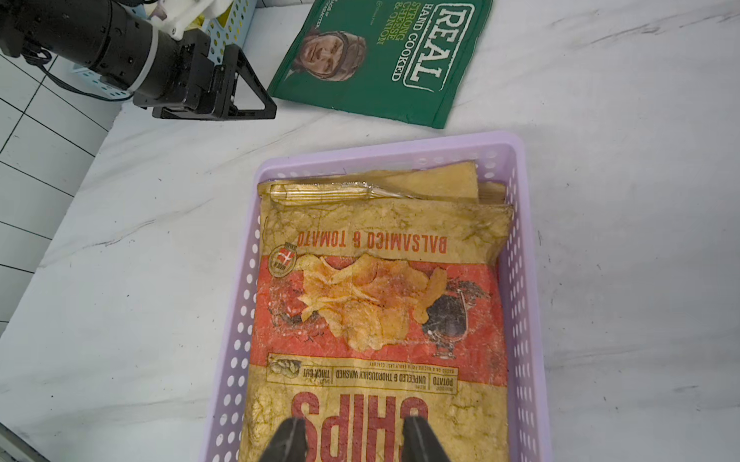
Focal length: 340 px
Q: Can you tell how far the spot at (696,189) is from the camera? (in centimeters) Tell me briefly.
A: Estimated at 31.8 cm.
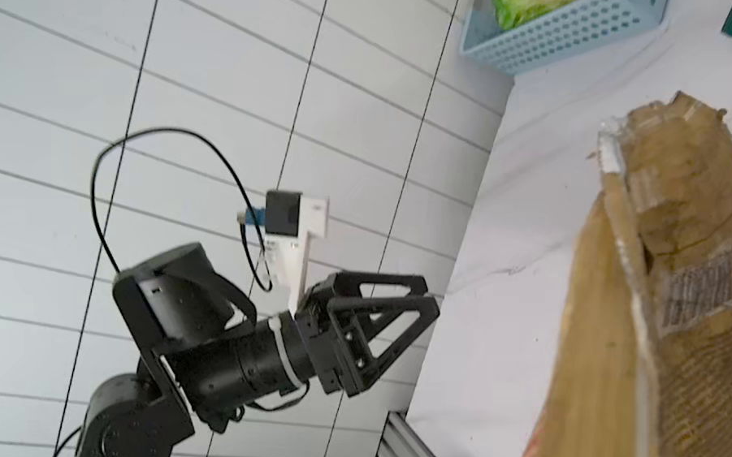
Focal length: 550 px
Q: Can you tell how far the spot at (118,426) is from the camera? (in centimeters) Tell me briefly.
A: Estimated at 41.6 cm.
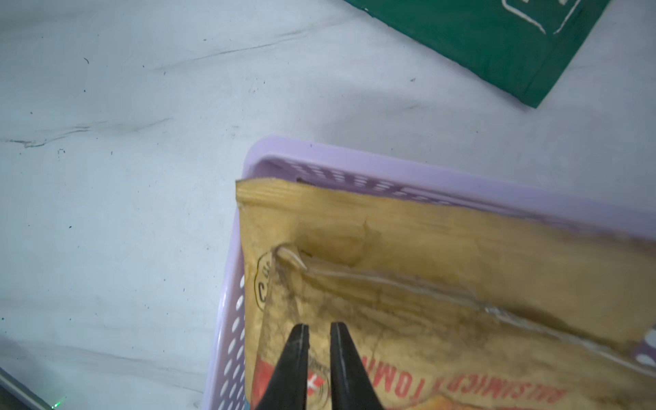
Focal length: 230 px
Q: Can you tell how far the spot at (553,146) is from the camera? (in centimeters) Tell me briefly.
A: Estimated at 18.1 cm.
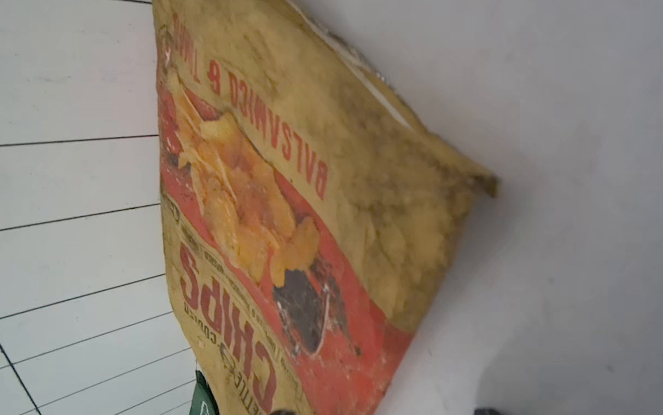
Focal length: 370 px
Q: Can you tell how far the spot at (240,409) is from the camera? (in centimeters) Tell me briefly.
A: Estimated at 23.1 cm.
